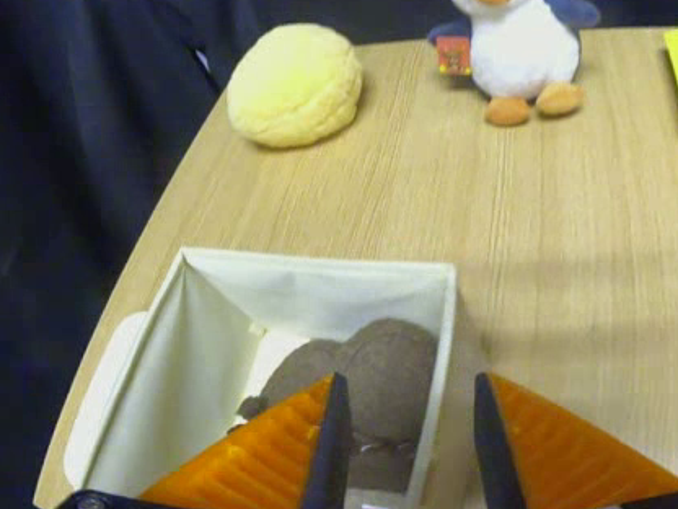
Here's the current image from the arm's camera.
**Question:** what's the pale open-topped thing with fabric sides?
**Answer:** It's a cream fabric storage box.

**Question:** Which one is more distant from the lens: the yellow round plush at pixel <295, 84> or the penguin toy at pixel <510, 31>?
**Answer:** the yellow round plush

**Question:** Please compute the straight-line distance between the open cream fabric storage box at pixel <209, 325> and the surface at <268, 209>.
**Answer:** 21.6 cm

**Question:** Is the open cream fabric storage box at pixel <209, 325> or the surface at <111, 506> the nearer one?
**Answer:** the surface at <111, 506>

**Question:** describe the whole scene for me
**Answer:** A light wood table has an open cream box on it with something dark brown and soft-looking inside. Behind the box are a round pale yellow soft item and a plush penguin, with dark fabric in the background. The gripper's orange ribbed fingers reach in from the bottom, one of them in front of the box.

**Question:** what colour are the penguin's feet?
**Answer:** The penguin's feet are orange.

